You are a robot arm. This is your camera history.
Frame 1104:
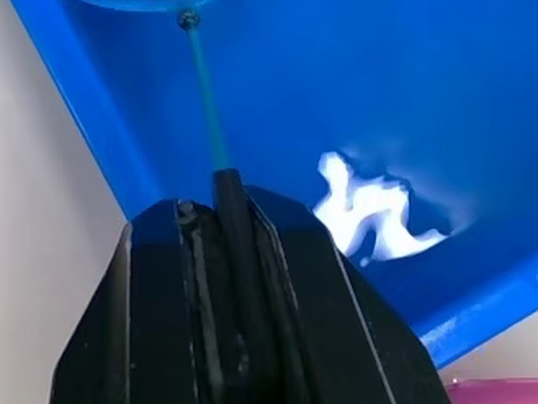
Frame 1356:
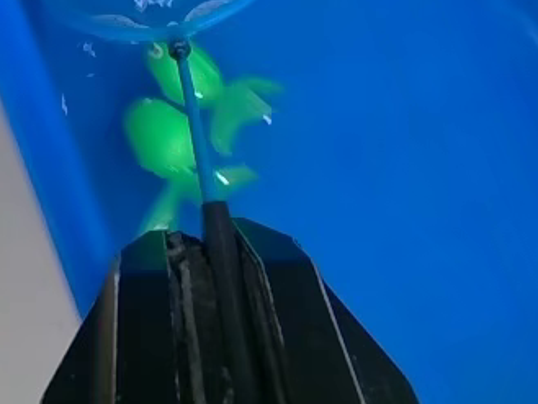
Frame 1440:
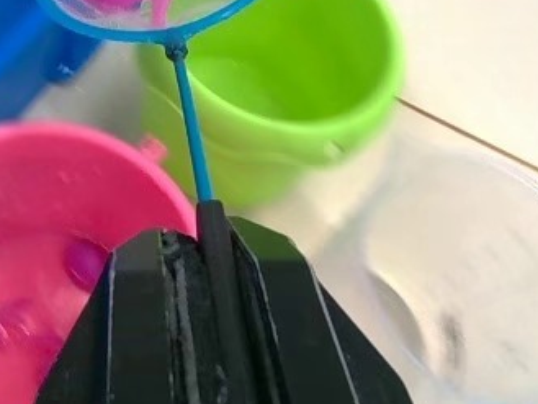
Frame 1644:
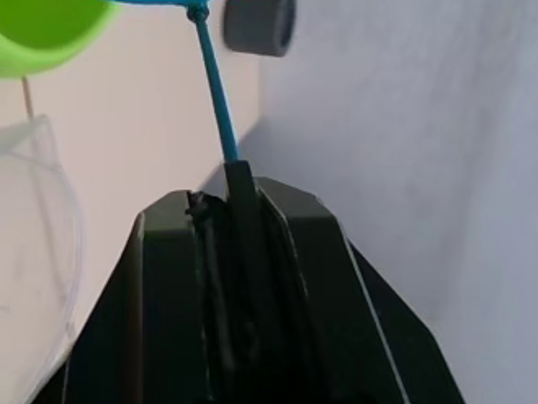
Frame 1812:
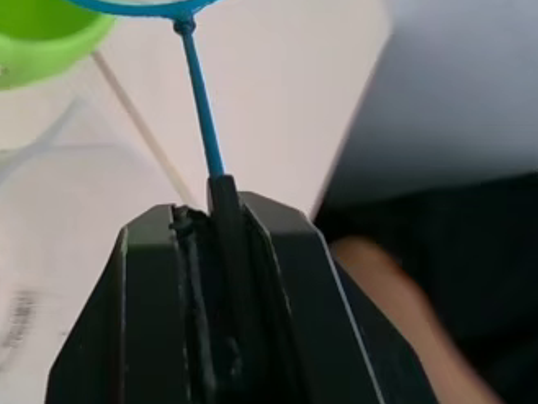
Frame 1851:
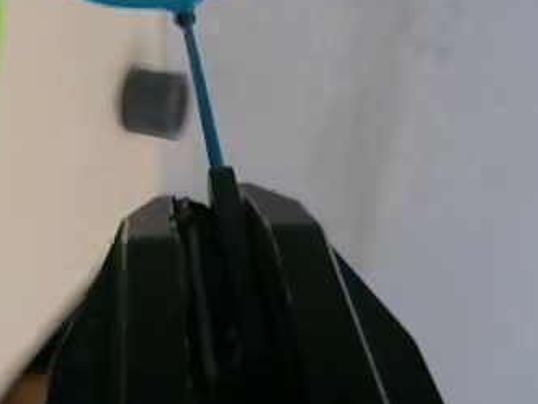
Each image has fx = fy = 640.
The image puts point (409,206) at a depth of 69 cm.
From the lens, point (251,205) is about 8 cm away.
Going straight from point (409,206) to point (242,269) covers 63 cm.
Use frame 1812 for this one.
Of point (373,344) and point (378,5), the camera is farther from point (378,5).
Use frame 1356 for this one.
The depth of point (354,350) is 7 cm.
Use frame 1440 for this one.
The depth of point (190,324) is 7 cm.
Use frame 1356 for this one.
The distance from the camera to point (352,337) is 7 cm.
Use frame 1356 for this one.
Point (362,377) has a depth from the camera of 6 cm.
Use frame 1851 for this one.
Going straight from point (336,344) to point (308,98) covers 60 cm.
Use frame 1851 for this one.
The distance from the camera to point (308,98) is 65 cm.
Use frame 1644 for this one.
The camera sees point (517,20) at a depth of 60 cm.
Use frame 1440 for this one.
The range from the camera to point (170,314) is 7 cm.
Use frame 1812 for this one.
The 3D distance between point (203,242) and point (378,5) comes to 61 cm.
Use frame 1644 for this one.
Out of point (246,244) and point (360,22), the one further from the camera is point (360,22).
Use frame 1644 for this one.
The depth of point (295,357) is 6 cm.
